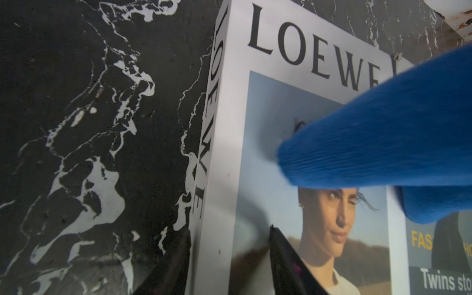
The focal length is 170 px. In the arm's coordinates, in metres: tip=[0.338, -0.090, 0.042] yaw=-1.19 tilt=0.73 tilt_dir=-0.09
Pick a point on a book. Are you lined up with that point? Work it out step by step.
Book: pixel (290, 68)
Going straight down, the gripper lands at: (231, 237)
Error right in the image ≈ 0.035 m
Error up in the image ≈ 0.098 m
Image right, in the arm's axes = (cos(yaw), sin(yaw)) = (cos(-1.19), sin(-1.19)) = (0.372, -0.928)
Image up, in the arm's axes = (-sin(yaw), cos(yaw)) = (0.928, 0.372)
Move = error right × image right + error up × image up = 0.035 × (0.372, -0.928) + 0.098 × (0.928, 0.372) = (0.104, 0.004) m
New position = tip + move = (0.338, -0.090) + (0.104, 0.004) = (0.442, -0.086) m
Length of the move = √(0.104² + 0.004²) = 0.104 m
Lined up (within 0.02 m)? 0.104 ≥ 0.02, so no
